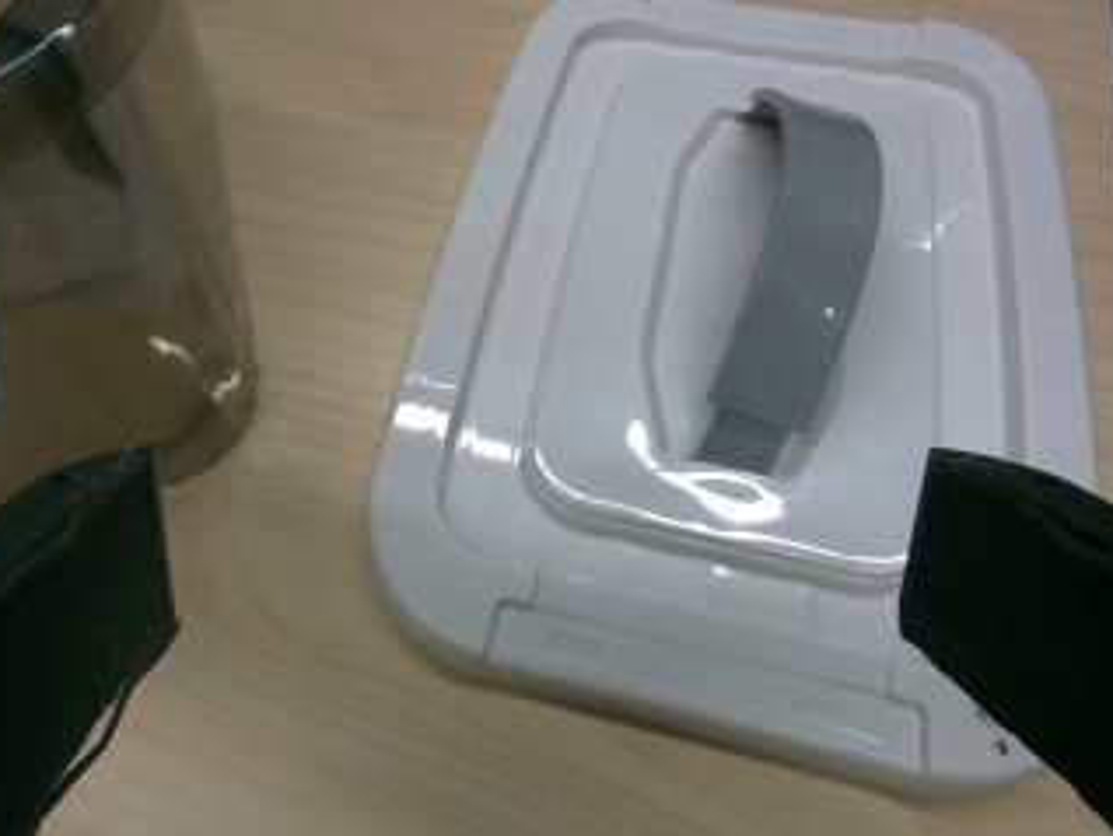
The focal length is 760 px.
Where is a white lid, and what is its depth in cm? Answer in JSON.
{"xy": [778, 404], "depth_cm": 17.8}
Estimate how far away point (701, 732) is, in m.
0.167
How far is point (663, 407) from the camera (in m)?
0.197
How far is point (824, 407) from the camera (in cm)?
19.7
